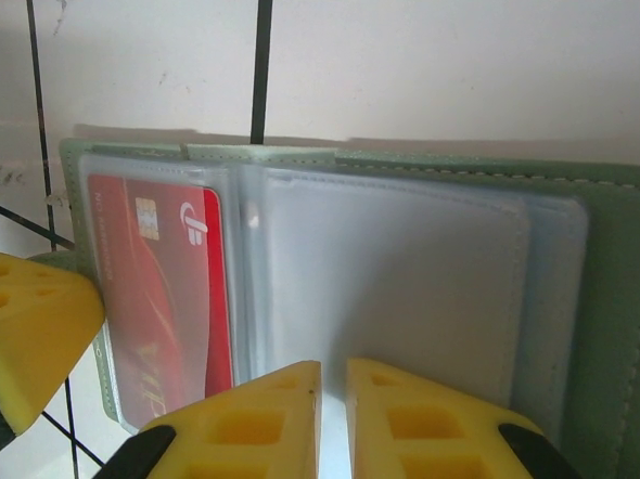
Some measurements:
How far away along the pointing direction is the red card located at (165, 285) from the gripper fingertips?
30 millimeters from the fingertips.
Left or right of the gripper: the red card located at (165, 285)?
Left, that's it.
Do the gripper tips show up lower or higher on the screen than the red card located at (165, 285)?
In the picture, the gripper tips appear lower than the red card located at (165, 285).
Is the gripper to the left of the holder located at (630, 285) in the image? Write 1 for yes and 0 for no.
1
